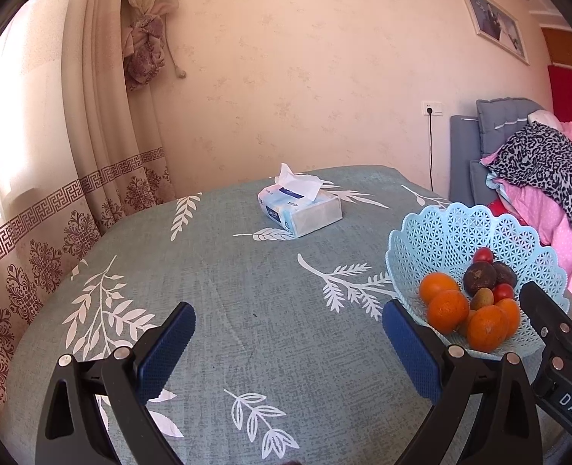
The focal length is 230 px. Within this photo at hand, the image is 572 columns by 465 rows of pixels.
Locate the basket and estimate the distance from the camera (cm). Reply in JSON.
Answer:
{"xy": [443, 232], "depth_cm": 24.5}

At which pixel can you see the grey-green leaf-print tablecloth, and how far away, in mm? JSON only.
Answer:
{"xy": [215, 289], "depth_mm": 275}

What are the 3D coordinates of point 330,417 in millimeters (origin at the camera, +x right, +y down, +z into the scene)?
(32, 134, 129)

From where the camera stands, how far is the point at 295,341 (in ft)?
0.649

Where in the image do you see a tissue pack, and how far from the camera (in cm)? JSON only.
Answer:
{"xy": [301, 209], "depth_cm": 33.5}

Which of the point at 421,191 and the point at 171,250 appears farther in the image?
the point at 421,191

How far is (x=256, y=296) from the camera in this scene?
0.259 m

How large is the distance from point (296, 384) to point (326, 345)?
0.151 ft

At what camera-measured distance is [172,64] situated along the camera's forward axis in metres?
0.825

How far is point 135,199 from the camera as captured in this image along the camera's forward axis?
2.357 ft

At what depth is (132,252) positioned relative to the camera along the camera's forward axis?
39.6 cm

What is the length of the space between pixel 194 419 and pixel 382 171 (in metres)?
0.563

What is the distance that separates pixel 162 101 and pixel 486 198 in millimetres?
1879

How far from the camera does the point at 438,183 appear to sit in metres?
1.304

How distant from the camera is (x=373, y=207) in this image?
398 mm

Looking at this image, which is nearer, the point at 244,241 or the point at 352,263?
the point at 352,263

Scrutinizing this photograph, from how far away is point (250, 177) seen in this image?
3.754 ft

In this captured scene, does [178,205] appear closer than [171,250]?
No

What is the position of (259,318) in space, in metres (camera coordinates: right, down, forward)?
(-0.027, 0.088, 0.229)

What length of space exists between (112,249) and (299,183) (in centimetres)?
42.1
